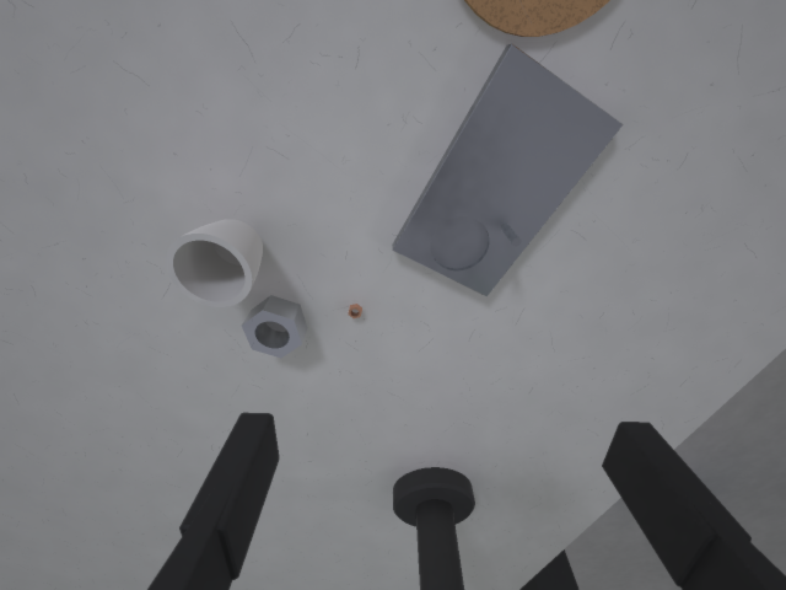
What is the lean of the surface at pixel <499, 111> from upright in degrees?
90°

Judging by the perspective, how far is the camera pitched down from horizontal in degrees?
58°

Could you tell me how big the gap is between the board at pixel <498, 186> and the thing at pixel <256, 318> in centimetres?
8.5 centimetres

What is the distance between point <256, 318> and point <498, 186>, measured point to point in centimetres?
18.3 centimetres

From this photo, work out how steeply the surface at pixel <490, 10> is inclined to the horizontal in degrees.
0°

